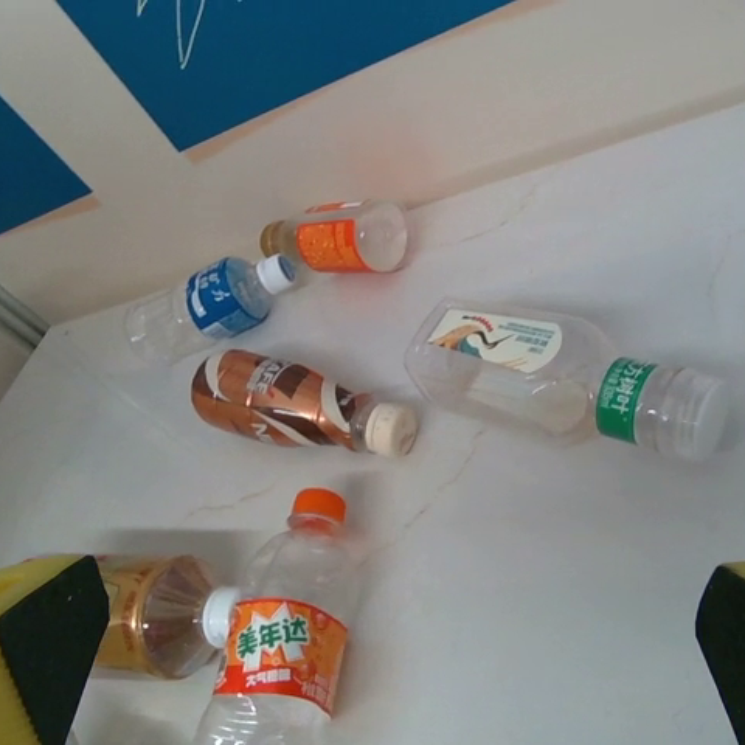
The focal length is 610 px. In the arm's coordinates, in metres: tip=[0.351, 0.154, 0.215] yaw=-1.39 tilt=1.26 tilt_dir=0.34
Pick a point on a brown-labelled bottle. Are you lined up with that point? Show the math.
Brown-labelled bottle: pixel (266, 399)
Spot straight below the gripper: below the image
Error right in the image ≈ -0.171 m
Error up in the image ≈ 0.217 m
Image right, in the arm's axes = (cos(yaw), sin(yaw)) = (cos(-1.39), sin(-1.39)) = (0.180, -0.984)
Image up, in the arm's axes = (-sin(yaw), cos(yaw)) = (0.984, 0.180)
Move = error right · image right + error up · image up = -0.171 · (0.180, -0.984) + 0.217 · (0.984, 0.180) = (0.183, 0.207) m
Goal = tip + move = (0.351, 0.154) + (0.183, 0.207) = (0.534, 0.361) m
Length of the move = √(0.183² + 0.207²) = 0.276 m
Lined up (within 0.02 m)? 0.276 ≥ 0.02, so no
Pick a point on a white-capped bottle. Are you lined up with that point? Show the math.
White-capped bottle: pixel (542, 371)
Spot straight below the gripper: below the image
Error right in the image ≈ 0.006 m
Error up in the image ≈ 0.166 m
Image right, in the arm's axes = (cos(yaw), sin(yaw)) = (cos(-1.39), sin(-1.39)) = (0.180, -0.984)
Image up, in the arm's axes = (-sin(yaw), cos(yaw)) = (0.984, 0.180)
Move = error right · image right + error up · image up = 0.006 · (0.180, -0.984) + 0.166 · (0.984, 0.180) = (0.164, 0.024) m
Goal = tip + move = (0.351, 0.154) + (0.164, 0.024) = (0.515, 0.178) m
Length of the move = √(0.164² + 0.024²) = 0.166 m
Lined up (within 0.02 m)? 0.166 ≥ 0.02, so no
